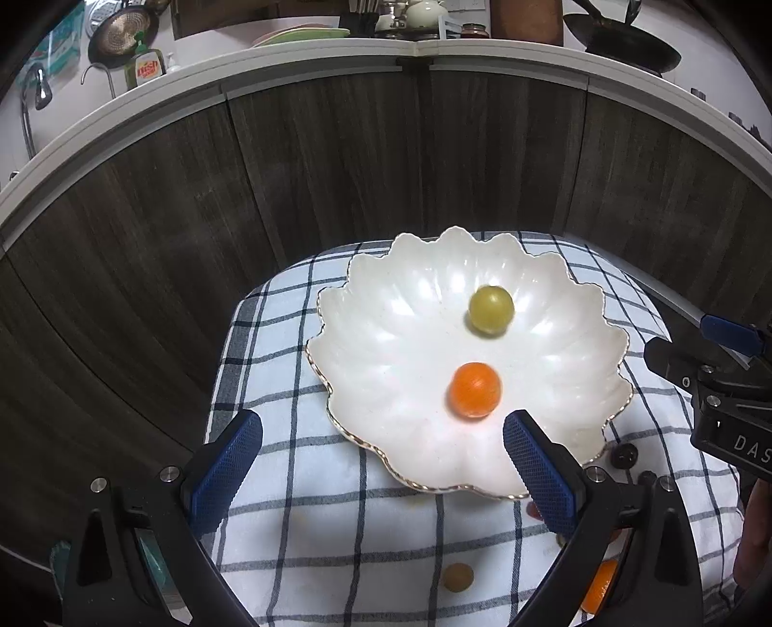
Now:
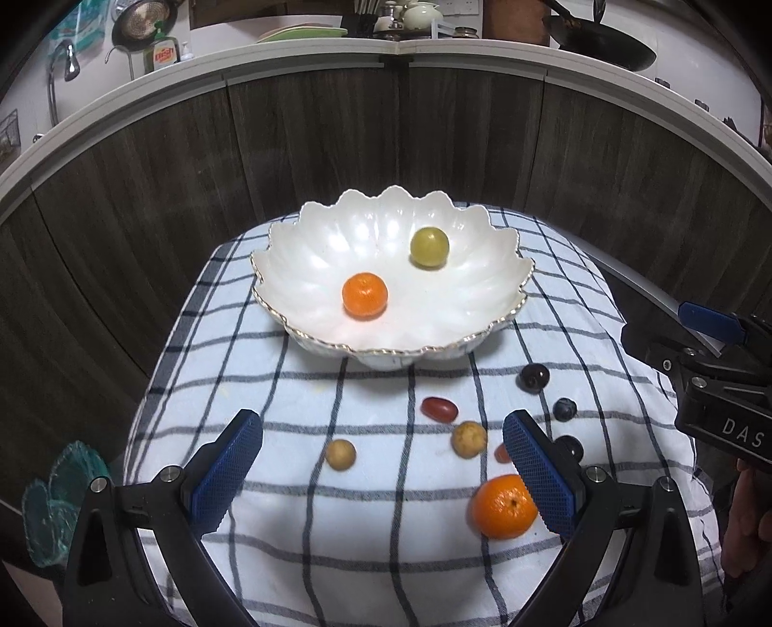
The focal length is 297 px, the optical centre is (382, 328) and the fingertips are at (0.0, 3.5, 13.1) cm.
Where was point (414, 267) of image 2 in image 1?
[477, 335]
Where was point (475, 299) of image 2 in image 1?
[568, 371]
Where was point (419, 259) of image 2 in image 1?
[480, 325]
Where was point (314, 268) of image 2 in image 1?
[377, 343]
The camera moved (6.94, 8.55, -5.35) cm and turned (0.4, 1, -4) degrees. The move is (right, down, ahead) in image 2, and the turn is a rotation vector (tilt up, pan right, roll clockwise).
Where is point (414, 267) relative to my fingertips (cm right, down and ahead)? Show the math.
In image 1: (477, 335)
Lens distortion: small
Corrected for the turn = (477, 335) rotated by (-0.4, -1, 4) degrees = (471, 343)
Parallax in y = 343 - 267 = 76 px
Pixels from centre = 343 - 328 = 15 px
Depth = (focal length * move down - pixels from centre * move ahead) / parallax = (297 * 8.55 - 15 * (-5.35)) / 76 = (2539.35 - (-80.25)) / 76 = 2619.6 / 76 = 34.5 cm
Right of the camera = (x - centre x) * depth / focal length = (414 - 382) * 34.5 / 297 = 3.7 cm
Down from the camera = (y - centre y) * depth / focal length = (267 - 328) * 34.5 / 297 = -7.1 cm
From the fingertips = (right, down, depth) - fingertips = (3.7, -7.1, 34.5) - (0.0, 3.5, 13.1) = (3.7, -10.6, 21.4) cm
Would the fingertips close on that exact spot? no
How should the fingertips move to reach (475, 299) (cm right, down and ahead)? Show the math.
In image 1: (568, 371)
Lens distortion: too large to triangulate
Depth by eye ≈ 30.5 cm
Right of the camera ≈ 10.0 cm
Down from the camera ≈ -3.0 cm
From the fingertips = (right, down, depth) - fingertips = (10.0, -3.0, 30.5) - (0.0, 3.5, 13.1) = (10.0, -6.5, 17.4) cm
Would the fingertips close on that exact spot? no
